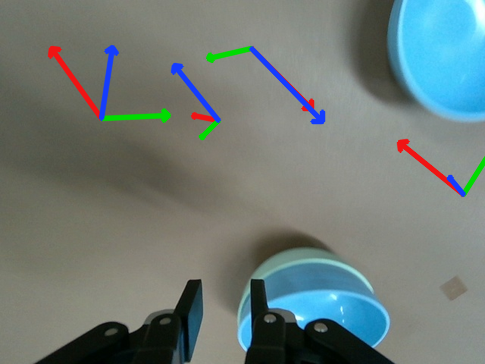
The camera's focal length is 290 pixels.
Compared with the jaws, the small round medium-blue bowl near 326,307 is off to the right.
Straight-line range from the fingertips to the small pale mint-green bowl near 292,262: 11.4 cm.
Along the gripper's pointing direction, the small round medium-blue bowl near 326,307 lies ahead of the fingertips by 13.5 cm.
